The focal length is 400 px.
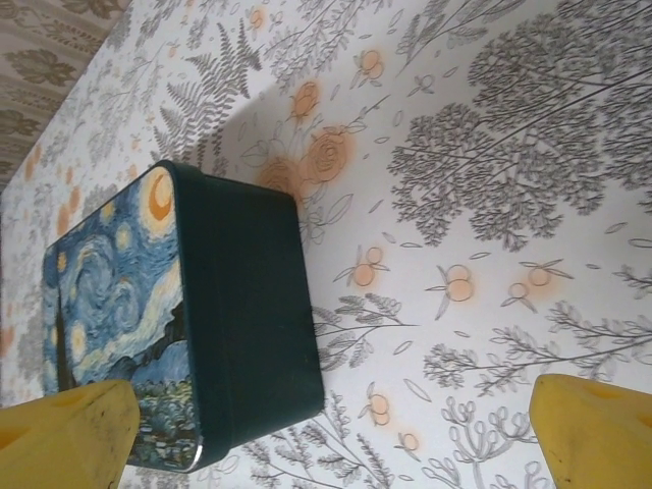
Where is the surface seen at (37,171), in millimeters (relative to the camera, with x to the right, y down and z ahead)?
(-406, -101, 547)

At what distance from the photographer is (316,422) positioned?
20.5cm

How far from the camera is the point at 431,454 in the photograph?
165mm

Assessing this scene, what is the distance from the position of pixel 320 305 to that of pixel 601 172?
0.135 meters

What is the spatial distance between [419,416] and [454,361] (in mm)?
30

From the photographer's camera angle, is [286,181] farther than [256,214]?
Yes

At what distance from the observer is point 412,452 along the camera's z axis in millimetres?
171

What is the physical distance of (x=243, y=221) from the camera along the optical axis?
7.47 inches

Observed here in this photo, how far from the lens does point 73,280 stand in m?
0.229

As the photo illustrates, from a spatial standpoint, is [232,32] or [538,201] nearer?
[538,201]

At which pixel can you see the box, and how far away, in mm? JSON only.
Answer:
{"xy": [204, 326], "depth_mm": 158}

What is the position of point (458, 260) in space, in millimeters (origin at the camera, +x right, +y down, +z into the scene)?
(54, 7, 164)

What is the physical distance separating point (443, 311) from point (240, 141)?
171mm

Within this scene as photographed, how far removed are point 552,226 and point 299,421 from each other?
0.462 ft

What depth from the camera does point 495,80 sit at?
159 millimetres

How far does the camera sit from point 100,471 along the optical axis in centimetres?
8.1

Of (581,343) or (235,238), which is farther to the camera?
(235,238)

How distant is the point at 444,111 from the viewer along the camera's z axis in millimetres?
172
